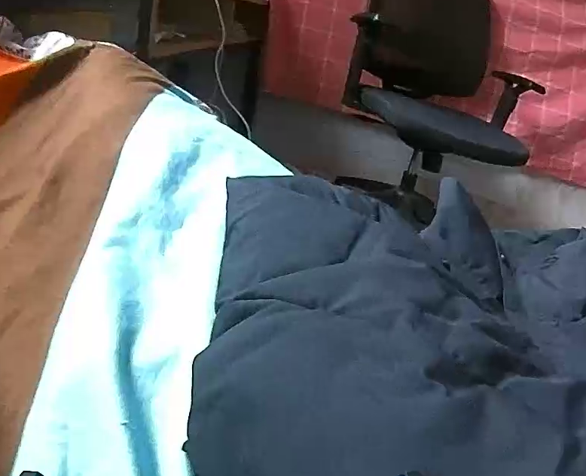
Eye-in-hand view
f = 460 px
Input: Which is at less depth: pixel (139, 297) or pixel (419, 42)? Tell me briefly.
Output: I'd say pixel (139, 297).
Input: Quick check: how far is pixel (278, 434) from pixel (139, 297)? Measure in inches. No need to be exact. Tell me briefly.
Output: I'd say 5 inches.
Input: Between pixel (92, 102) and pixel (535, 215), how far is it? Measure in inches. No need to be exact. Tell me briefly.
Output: 71 inches
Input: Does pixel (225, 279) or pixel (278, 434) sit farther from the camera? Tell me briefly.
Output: My answer is pixel (225, 279).
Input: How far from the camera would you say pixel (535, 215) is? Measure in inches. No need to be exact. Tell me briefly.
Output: It's roughly 69 inches from the lens.
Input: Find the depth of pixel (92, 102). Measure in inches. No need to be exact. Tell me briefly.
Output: That's 16 inches.
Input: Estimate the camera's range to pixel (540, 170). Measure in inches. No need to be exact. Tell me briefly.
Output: It's roughly 65 inches from the lens.
